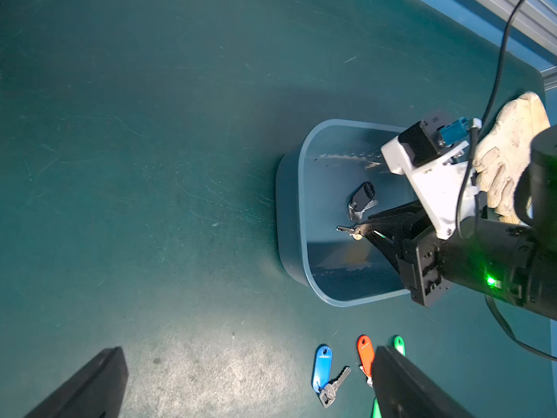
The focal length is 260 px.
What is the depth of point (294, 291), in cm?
29.3
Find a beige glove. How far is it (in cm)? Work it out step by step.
Pixel: (501, 155)
Endpoints: (490, 207), (527, 92)
Size in pixels = √((527 - 490)² + (207 - 92)²) = 121 px
True size ≈ 22.9 cm
Depth = focal length · true size / size in pixels = 260 · 22.9 / 121 = 49.2 cm
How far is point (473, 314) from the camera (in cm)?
43.1
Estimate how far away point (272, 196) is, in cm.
28.7
